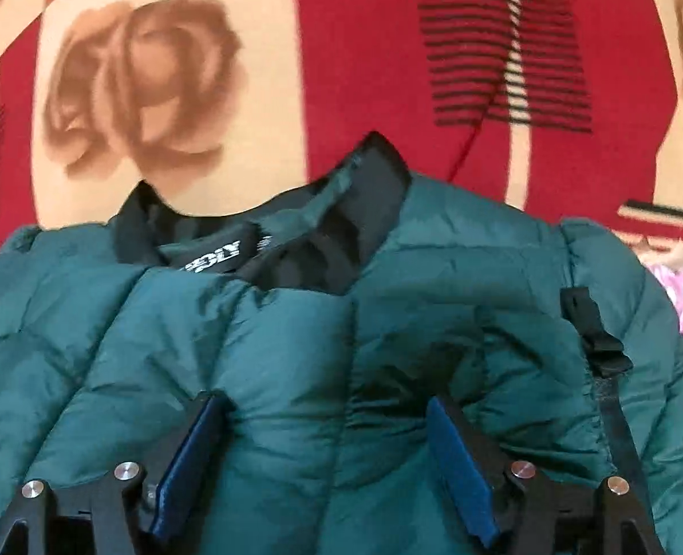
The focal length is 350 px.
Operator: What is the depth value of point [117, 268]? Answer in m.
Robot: 0.132 m
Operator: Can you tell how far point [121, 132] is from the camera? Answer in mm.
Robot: 199 mm
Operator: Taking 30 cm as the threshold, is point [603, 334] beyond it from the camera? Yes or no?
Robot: No
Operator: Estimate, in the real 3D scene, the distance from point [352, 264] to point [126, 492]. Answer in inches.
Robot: 4.6 in
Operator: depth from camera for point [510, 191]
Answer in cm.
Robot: 17.9 cm
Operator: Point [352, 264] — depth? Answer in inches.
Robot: 5.8 in
